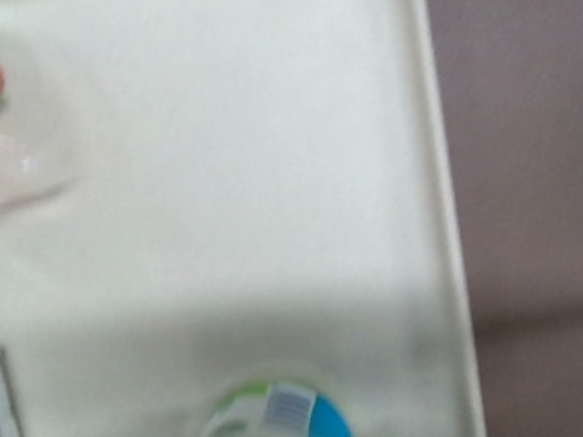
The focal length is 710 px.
(1) How much distance separates the camera from the spot at (278, 170)?
A: 0.146 m
B: 0.227 m
C: 0.094 m
Solution: B
(2) Give me the range from the camera to the spot at (547, 183).
A: 0.054 m
B: 0.221 m
C: 0.110 m
D: 0.445 m
Solution: B
(3) Estimate the distance between the camera and the spot at (296, 278).
A: 0.064 m
B: 0.227 m
C: 0.120 m
D: 0.430 m
Solution: B
